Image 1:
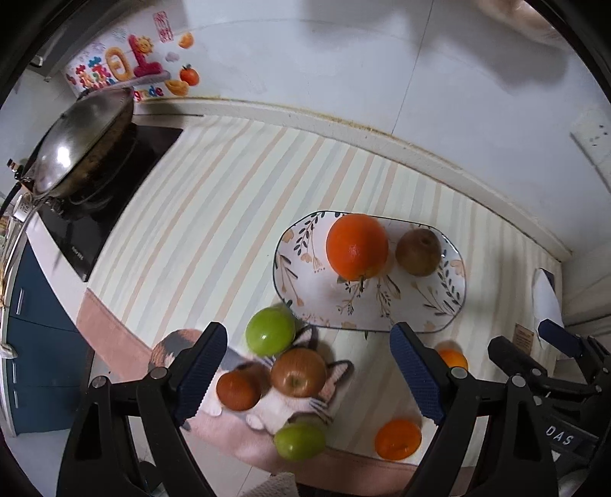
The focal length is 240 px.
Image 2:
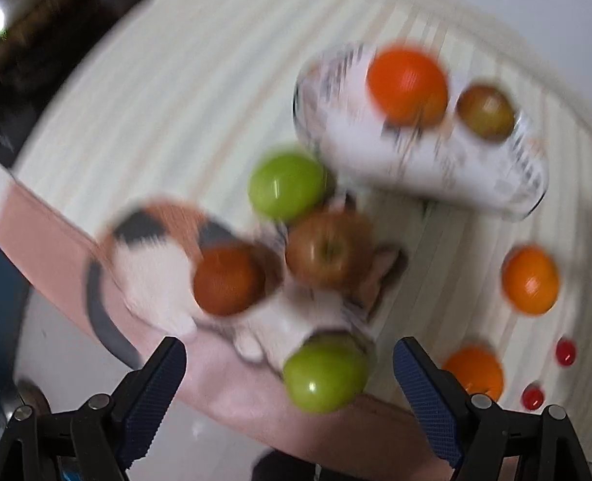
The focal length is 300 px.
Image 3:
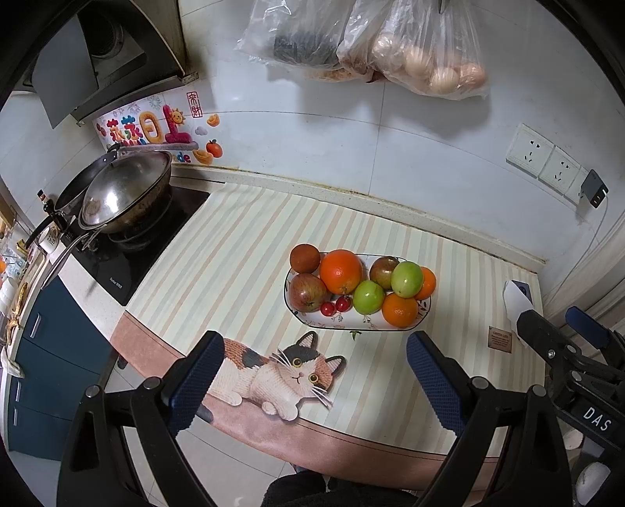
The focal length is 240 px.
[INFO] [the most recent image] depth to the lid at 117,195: 0.401 m.
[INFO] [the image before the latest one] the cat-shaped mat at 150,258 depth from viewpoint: 0.242 m.
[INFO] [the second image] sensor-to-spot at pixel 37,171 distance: 0.268 m.
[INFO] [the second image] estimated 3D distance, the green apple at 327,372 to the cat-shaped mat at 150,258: 0.177 m.
